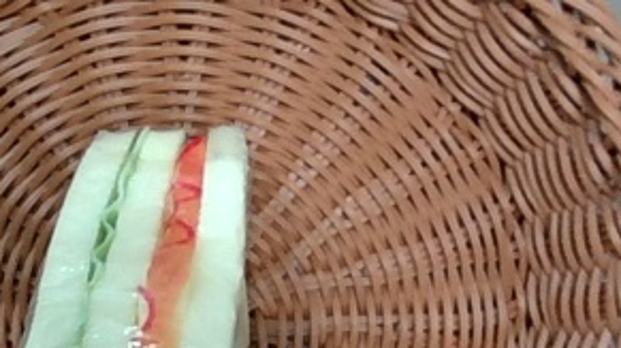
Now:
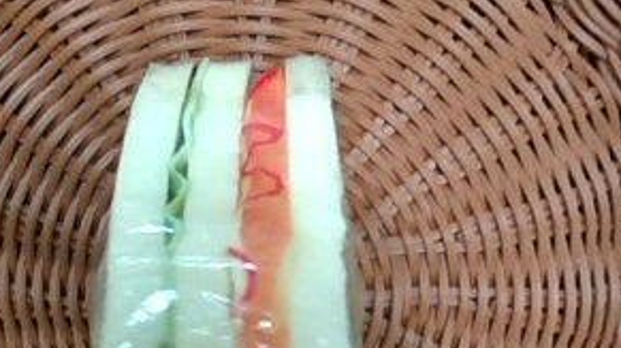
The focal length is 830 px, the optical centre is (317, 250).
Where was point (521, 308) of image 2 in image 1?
[421, 331]
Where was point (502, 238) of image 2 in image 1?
[402, 271]
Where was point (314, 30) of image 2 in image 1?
[235, 101]
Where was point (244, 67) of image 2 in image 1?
[178, 134]
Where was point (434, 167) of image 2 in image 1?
[340, 214]
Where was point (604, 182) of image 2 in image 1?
[488, 221]
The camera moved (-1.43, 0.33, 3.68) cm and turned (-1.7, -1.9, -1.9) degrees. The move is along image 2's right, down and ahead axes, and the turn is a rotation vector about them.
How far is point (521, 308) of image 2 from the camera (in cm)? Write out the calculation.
Match in image 1: (421, 331)
Lens distortion: small
Corrected for the turn = (421, 331) rotated by (1.7, 1.9, 1.9) degrees = (446, 310)
Shift in x = 446 - 521 = -75 px
Pixels from centre = 446 - 317 = 129 px
Depth = (focal length × move right - pixels from centre × move ahead) / shift = (830 × (-1.43) - 129 × 3.68) / (-75) = (-1186.9 - 474.72) / (-75) = -1661.62 / (-75) = 22.2 cm
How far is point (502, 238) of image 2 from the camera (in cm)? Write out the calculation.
Match in image 1: (402, 271)
Lens distortion: small
Corrected for the turn = (402, 271) rotated by (1.7, 1.9, 1.9) degrees = (430, 250)
Shift in x = 430 - 502 = -72 px
Pixels from centre = 430 - 317 = 113 px
Depth = (focal length × move right - pixels from centre × move ahead) / shift = (830 × (-1.43) - 113 × 3.68) / (-72) = (-1186.9 - 415.84) / (-72) = -1602.74 / (-72) = 22.3 cm
